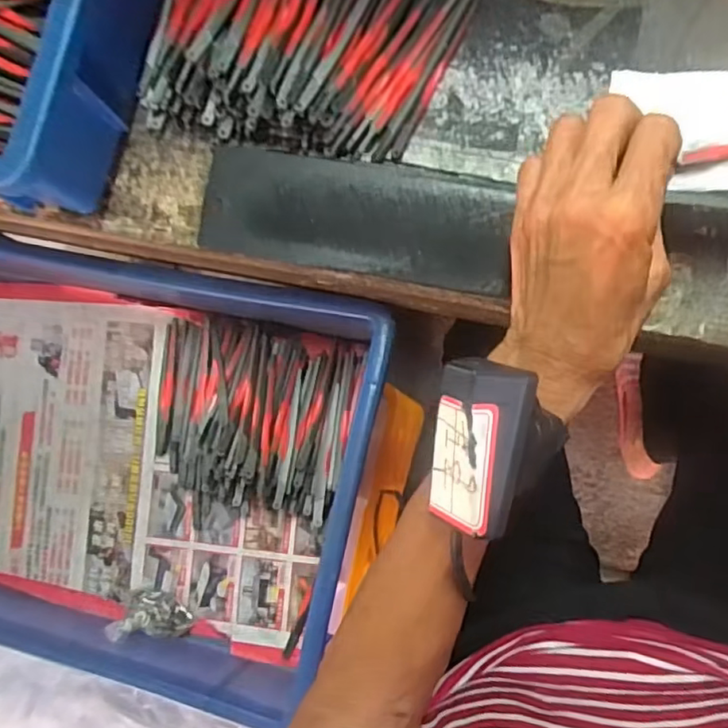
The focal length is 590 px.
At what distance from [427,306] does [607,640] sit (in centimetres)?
22.9

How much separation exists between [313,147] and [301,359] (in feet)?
0.480

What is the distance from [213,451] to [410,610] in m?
0.208

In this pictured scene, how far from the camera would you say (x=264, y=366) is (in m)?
0.438

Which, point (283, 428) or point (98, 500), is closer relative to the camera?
point (283, 428)

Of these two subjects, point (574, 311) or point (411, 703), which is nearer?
point (574, 311)

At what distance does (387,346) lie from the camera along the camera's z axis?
0.384m

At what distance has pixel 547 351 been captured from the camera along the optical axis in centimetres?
25.5

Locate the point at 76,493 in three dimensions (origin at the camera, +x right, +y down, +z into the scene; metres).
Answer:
(-0.230, 0.109, 0.474)

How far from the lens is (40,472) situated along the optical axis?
48.4cm

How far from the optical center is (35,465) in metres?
0.485

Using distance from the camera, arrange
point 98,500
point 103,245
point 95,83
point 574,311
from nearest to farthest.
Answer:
point 574,311, point 95,83, point 103,245, point 98,500

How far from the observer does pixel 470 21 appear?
0.361 metres

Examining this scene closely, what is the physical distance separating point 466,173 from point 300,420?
19.4 centimetres

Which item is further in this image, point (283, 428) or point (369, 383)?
point (283, 428)

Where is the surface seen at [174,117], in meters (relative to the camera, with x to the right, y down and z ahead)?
(-0.109, -0.138, 0.379)

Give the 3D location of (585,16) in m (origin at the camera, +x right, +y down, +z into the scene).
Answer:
(0.120, -0.182, 0.349)

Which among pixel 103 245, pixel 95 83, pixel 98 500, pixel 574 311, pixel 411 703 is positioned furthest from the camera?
pixel 98 500

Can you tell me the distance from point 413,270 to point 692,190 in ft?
0.445

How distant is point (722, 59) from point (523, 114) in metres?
0.103

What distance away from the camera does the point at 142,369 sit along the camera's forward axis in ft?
1.583

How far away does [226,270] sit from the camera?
390mm

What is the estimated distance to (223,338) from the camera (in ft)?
1.511
